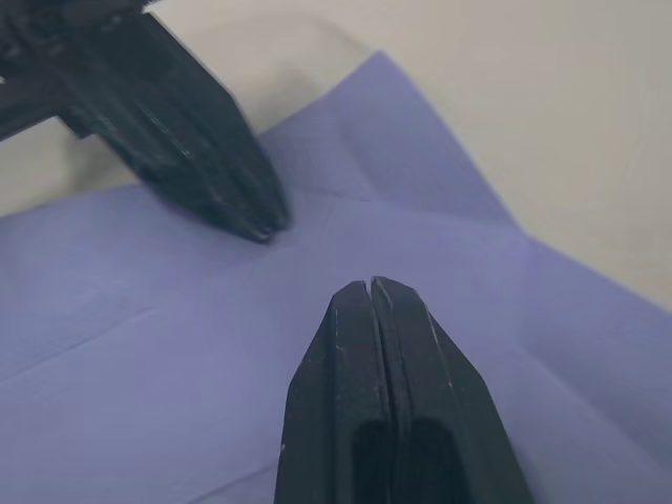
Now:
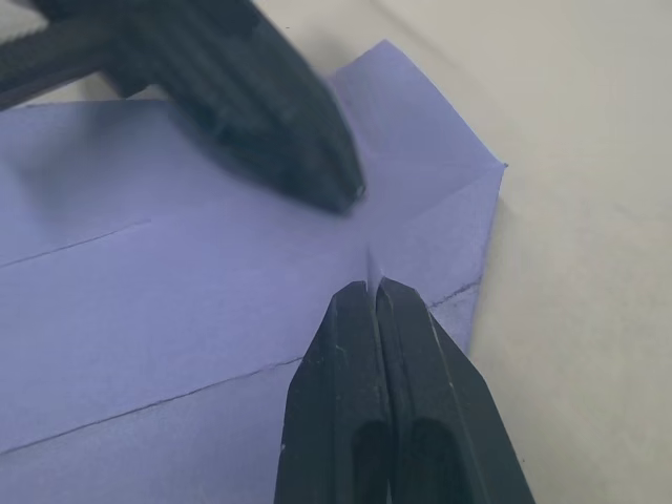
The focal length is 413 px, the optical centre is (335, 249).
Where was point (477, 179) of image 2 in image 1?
[450, 179]
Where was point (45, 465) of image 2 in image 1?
out of view
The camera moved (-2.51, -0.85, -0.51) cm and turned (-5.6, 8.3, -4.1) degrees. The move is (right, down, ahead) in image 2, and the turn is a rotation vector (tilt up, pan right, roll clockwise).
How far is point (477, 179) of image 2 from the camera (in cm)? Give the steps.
Match in image 1: (450, 179)
Lens distortion: small
Corrected for the turn = (450, 179) rotated by (5.6, -8.3, 4.1) degrees = (395, 146)
Disparity in x = 395 − 477 = -82 px
Pixels from centre = 395 − 335 = 60 px
Depth = (focal length × move right − pixels from centre × move ahead) / disparity = (413 × (-2.51) − 60 × (-0.51)) / (-82) = (-1036.63 − (-30.6)) / (-82) = -1006.03 / (-82) = 12.3 cm
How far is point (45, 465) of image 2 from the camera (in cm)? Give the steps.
Match in image 1: out of view, so can't triangulate
Depth by eye ≈ 8.0 cm
